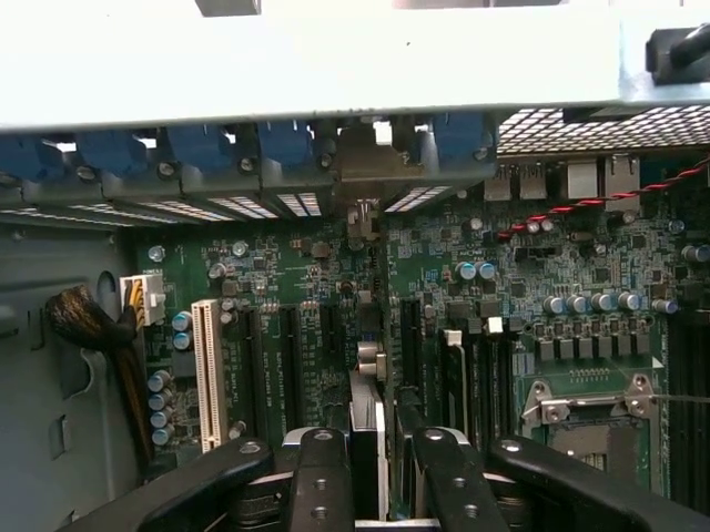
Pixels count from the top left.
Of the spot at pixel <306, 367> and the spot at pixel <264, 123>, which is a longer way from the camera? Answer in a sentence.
I think the spot at pixel <306, 367>.

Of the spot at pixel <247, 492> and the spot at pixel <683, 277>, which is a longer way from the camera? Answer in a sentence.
I think the spot at pixel <683, 277>.

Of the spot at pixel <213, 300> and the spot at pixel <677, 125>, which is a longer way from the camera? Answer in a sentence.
I think the spot at pixel <213, 300>.

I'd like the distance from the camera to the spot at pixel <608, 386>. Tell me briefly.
Close to 23.2 cm.

